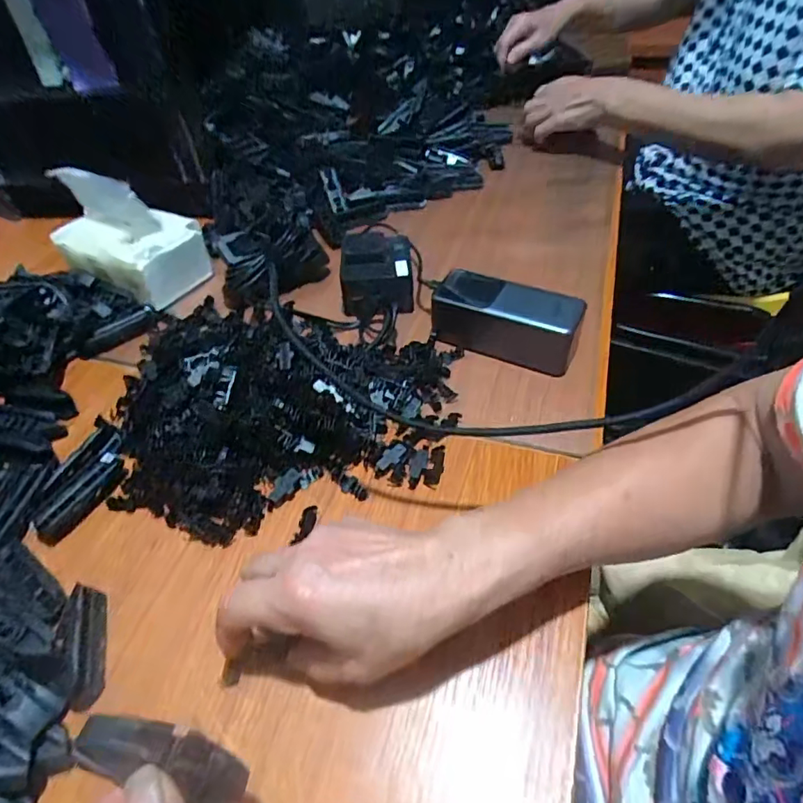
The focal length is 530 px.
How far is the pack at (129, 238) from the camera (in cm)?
54.7
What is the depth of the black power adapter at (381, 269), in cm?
52.8
